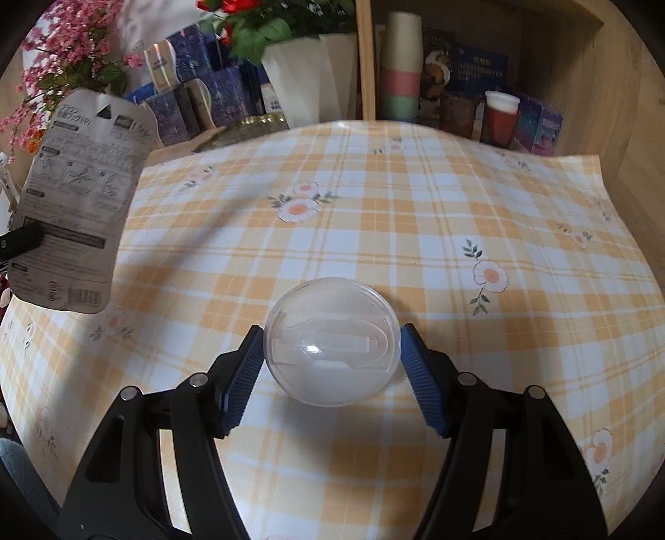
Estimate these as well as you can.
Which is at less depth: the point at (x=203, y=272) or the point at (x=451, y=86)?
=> The point at (x=203, y=272).
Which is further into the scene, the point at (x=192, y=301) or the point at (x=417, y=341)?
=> I think the point at (x=192, y=301).
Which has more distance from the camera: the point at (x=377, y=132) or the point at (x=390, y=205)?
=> The point at (x=377, y=132) is more distant.
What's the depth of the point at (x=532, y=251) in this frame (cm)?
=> About 18.1 cm.
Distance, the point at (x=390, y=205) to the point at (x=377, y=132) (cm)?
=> Around 18.1 cm.
